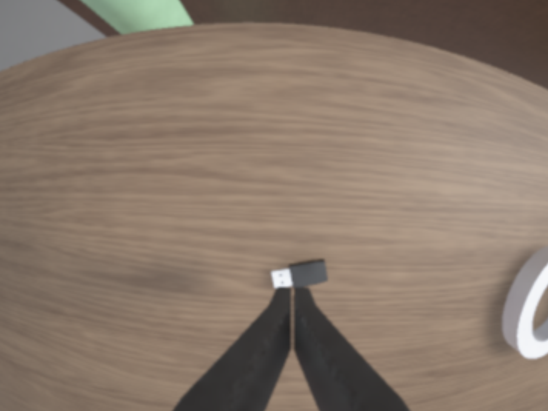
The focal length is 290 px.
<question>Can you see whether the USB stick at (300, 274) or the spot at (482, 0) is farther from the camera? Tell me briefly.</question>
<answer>The farther one is the spot at (482, 0).</answer>
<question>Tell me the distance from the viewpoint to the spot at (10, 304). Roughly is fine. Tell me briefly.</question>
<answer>It's roughly 21 centimetres from the lens.</answer>
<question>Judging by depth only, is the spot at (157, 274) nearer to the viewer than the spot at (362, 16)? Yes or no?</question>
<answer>Yes</answer>
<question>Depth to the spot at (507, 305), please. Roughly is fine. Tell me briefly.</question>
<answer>About 19 centimetres from the camera.</answer>
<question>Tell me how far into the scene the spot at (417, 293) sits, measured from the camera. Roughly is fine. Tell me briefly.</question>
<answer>About 19 centimetres from the camera.</answer>
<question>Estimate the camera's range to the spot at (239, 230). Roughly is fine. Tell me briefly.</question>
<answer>Depth: 19 centimetres.</answer>
